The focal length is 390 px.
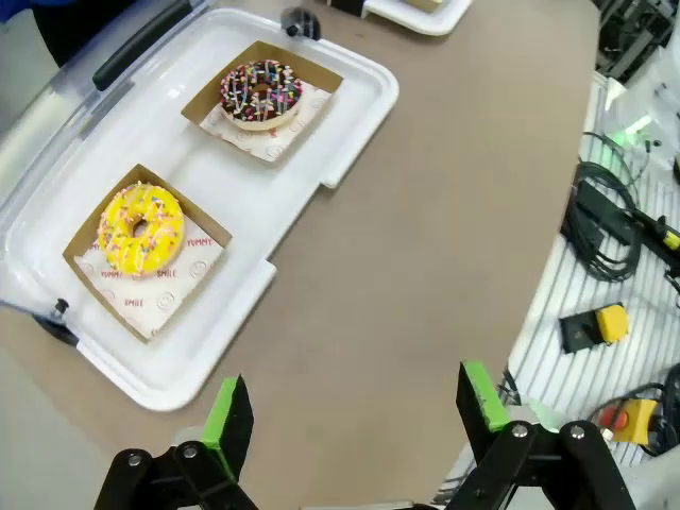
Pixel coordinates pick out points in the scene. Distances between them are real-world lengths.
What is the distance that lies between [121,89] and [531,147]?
1.772 feet

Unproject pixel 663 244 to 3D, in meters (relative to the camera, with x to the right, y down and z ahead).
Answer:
(0.671, -0.032, 0.593)

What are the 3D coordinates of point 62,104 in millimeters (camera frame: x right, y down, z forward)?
(-194, -109, 204)

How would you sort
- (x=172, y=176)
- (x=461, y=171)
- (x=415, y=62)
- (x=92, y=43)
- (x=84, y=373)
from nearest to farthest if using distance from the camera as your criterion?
(x=92, y=43), (x=84, y=373), (x=172, y=176), (x=461, y=171), (x=415, y=62)

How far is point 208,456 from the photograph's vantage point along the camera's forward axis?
89 mm

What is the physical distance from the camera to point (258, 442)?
0.330 metres

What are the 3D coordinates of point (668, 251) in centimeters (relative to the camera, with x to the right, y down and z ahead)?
(69.0, -1.9, 59.2)

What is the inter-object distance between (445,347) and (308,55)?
38.2cm

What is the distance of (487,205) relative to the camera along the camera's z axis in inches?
16.61

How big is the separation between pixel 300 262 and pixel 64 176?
0.314m

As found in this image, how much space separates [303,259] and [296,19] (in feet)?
0.956

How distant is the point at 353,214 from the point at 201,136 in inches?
7.76

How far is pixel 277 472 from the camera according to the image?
32.3 centimetres

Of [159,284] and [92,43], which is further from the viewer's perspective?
[159,284]

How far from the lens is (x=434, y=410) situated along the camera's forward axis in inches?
13.94

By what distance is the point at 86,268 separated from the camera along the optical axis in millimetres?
347

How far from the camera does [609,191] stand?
62.6cm

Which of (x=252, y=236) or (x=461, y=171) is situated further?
(x=461, y=171)

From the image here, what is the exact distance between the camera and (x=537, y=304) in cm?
55.4

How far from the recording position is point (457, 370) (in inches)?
14.44

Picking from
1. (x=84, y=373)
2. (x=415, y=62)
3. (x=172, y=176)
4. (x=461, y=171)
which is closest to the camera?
(x=84, y=373)

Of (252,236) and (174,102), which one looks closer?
(252,236)

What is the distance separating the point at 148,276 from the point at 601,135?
0.874 metres
